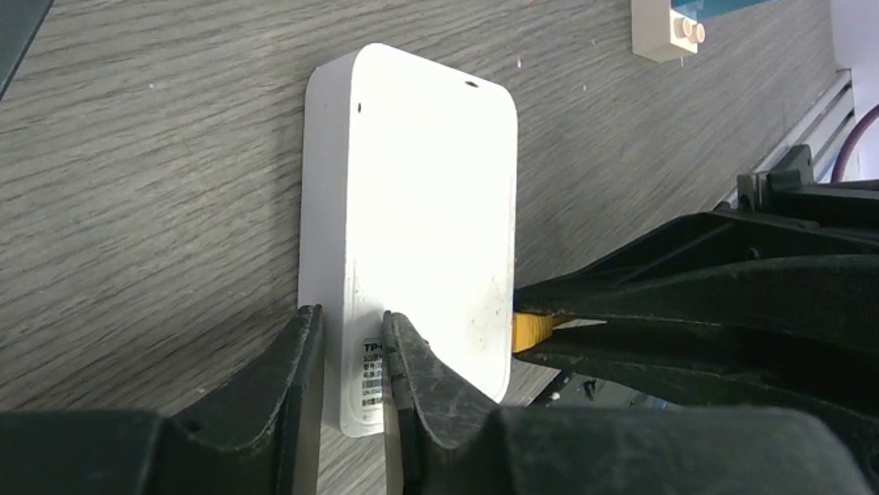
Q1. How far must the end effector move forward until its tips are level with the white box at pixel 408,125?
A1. around 0.043 m

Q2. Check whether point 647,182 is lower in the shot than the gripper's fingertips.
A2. no

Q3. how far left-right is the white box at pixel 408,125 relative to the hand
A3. right by 0.015 m

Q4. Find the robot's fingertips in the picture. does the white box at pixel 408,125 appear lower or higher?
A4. higher

